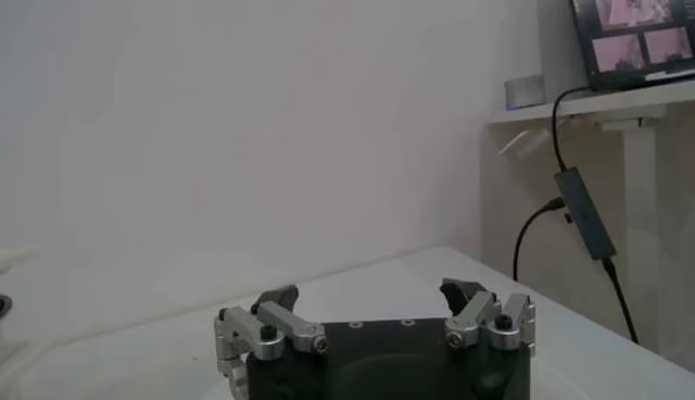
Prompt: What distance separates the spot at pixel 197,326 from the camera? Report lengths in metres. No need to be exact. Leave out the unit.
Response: 0.51

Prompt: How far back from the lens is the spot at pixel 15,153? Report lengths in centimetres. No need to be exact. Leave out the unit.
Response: 49

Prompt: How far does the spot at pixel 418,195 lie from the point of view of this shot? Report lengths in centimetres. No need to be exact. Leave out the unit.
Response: 65

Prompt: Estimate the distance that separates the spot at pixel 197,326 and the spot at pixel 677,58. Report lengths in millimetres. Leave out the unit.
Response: 912

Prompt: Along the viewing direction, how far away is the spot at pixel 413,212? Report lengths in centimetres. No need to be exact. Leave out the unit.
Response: 65

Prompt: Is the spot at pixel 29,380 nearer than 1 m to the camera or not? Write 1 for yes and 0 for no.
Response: 1

